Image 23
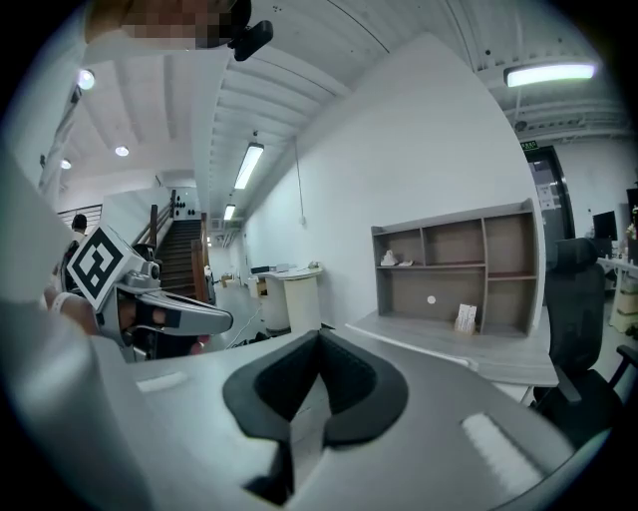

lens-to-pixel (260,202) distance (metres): 3.05
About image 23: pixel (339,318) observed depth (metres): 1.44
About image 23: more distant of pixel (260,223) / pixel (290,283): pixel (260,223)
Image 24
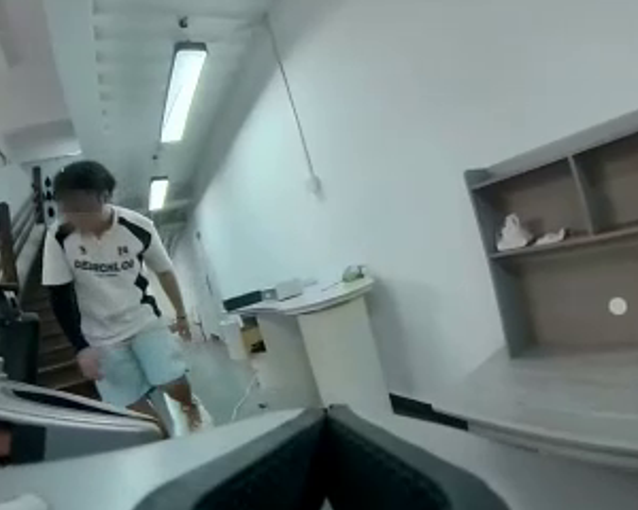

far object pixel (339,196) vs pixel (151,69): pixel (151,69)
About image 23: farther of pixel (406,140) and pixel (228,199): pixel (228,199)
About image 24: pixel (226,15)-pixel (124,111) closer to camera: pixel (226,15)
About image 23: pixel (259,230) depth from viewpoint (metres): 3.20
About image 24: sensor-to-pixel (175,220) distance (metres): 4.83
